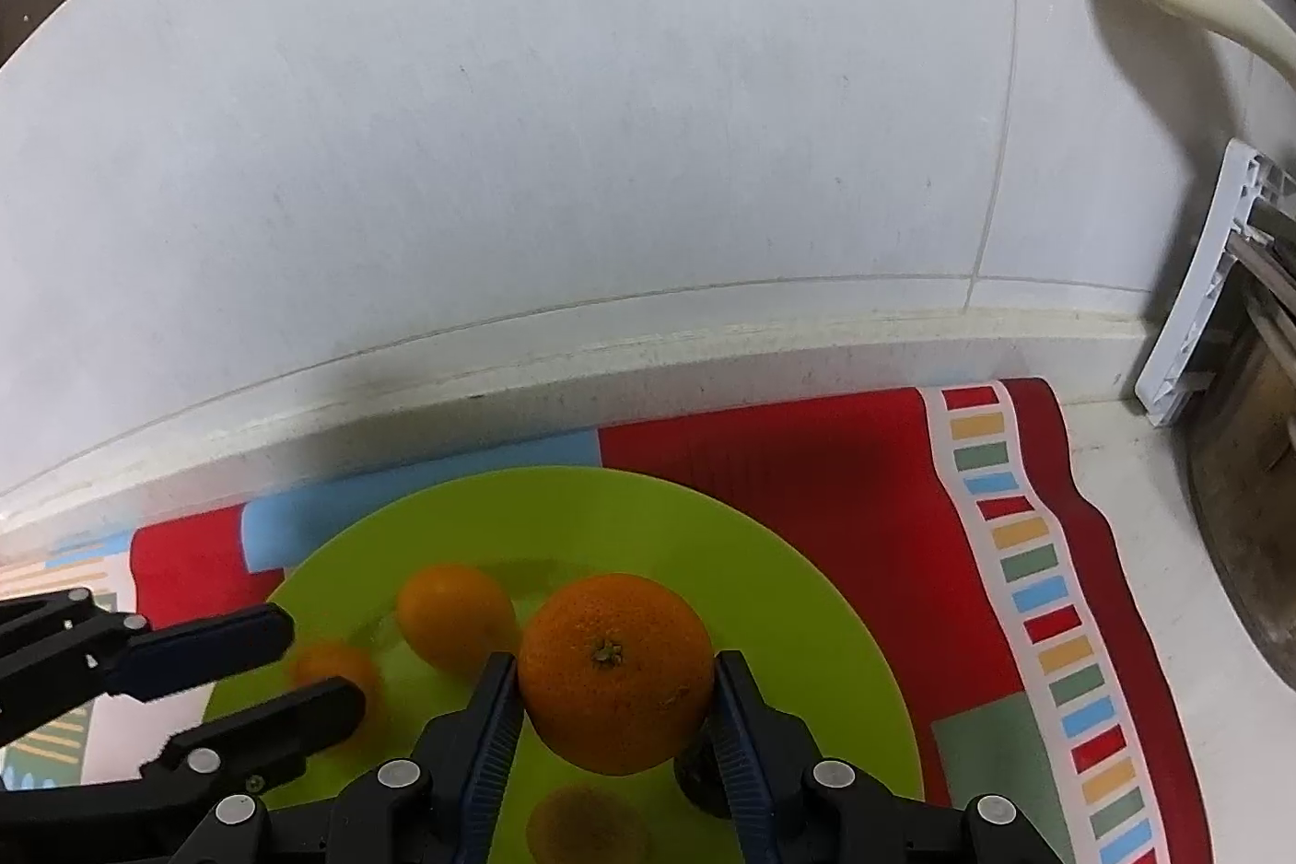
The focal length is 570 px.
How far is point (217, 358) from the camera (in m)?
0.18
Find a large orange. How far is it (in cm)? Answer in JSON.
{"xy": [616, 673], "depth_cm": 9.9}
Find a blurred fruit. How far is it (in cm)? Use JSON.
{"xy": [586, 830], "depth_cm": 11.8}
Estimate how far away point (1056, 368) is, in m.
0.20
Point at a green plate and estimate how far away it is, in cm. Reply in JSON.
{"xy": [828, 618], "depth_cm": 14.9}
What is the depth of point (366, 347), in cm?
18.6
